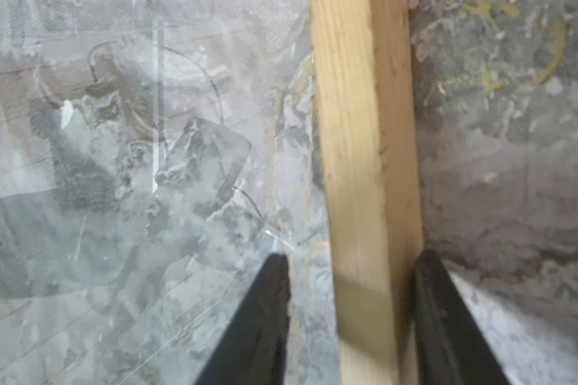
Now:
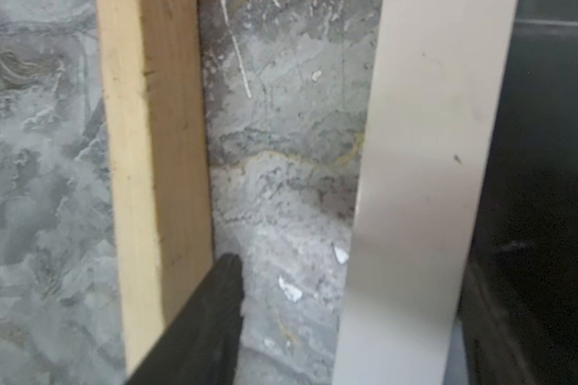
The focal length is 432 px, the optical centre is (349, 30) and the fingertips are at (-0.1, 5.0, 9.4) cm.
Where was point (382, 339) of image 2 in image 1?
out of view
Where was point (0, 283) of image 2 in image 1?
[132, 322]
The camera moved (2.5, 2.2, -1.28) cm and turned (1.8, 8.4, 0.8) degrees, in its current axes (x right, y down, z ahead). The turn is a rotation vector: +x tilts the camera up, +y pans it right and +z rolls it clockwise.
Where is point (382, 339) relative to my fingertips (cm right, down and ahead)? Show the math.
Match in image 1: out of view, so can't triangulate
Depth ≈ 9.6 cm
Right of the camera ≈ 0.8 cm
Down from the camera ≈ 6.5 cm
Offset = (right, down, depth) - fingertips = (0.8, 6.5, 9.6) - (-0.1, 5.0, 9.4) = (0.9, 1.5, 0.2) cm
Between the fingers? maybe
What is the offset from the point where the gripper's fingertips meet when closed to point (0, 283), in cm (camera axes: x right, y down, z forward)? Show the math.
Match in image 1: (132, 322)
Lens distortion: small
Without the rotation = (132, 322) rotated by (-1.8, -8.4, -0.8) degrees = (44, 375)
Shift in y = 375 - 283 = 92 px
Pixels from centre = 375 - 30 = 345 px
Depth = (focal length · move down - pixels from centre · move ahead) / shift = (432 · 2.2 - 345 · (-1.28)) / 92 = (950.4 - (-441.6)) / 92 = 1392 / 92 = 15.1 cm
Right of the camera ≈ -12.2 cm
Down from the camera ≈ 8.3 cm
Offset = (right, down, depth) - fingertips = (-12.2, 8.3, 15.1) - (-0.1, 5.0, 9.4) = (-12.1, 3.3, 5.7) cm
Between the fingers? no
